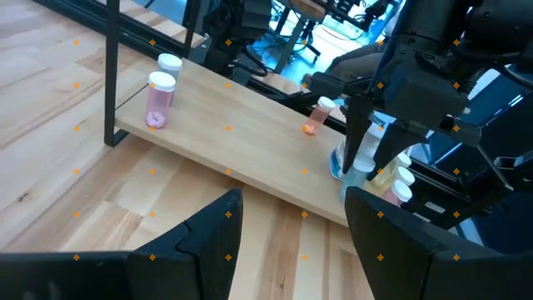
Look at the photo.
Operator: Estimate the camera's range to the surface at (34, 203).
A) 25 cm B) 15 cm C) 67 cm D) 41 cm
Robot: A) 25 cm
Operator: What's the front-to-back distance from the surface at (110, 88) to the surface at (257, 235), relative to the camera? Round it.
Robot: 5 cm
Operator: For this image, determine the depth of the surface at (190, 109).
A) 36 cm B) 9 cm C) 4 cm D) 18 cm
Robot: A) 36 cm
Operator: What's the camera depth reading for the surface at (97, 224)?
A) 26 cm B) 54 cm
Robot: A) 26 cm
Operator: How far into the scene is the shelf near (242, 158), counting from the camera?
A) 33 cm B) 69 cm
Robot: A) 33 cm
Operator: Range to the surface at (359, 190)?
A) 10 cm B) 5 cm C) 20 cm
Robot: A) 10 cm
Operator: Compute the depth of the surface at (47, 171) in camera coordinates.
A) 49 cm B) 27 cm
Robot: B) 27 cm
